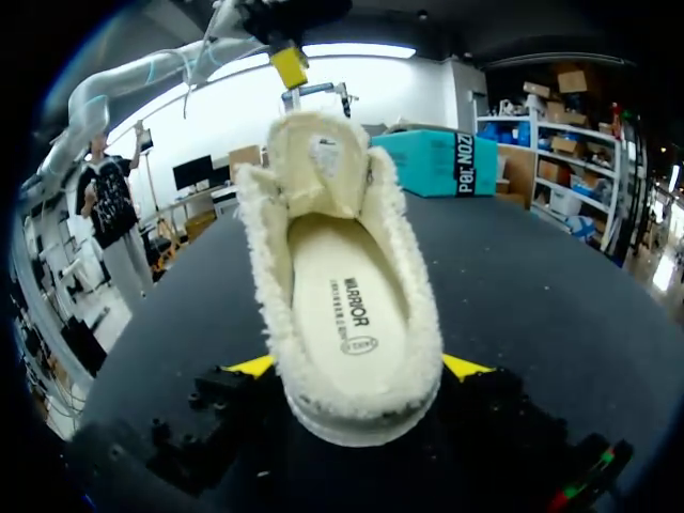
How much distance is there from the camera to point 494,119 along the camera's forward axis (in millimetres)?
2248

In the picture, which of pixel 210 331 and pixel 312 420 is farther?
pixel 210 331

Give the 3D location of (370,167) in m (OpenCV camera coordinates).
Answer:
(0.008, -0.063, 0.123)

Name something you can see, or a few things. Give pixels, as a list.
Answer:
- insole [342,310]

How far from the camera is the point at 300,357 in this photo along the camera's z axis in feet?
0.228

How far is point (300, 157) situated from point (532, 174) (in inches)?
95.34

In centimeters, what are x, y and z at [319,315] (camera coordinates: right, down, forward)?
(-1.9, 2.2, 11.3)

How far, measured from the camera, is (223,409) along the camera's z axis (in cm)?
5.3

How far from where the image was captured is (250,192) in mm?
100

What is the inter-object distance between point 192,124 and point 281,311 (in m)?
3.797

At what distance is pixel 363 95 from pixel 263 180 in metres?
3.498

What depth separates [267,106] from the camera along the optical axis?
2.292m

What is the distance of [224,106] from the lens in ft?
6.892

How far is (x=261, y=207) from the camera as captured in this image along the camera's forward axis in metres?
0.100

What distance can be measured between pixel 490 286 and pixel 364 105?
3.462 meters

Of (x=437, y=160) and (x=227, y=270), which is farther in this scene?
(x=437, y=160)

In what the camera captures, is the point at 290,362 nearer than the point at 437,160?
Yes

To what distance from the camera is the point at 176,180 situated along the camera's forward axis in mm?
2098
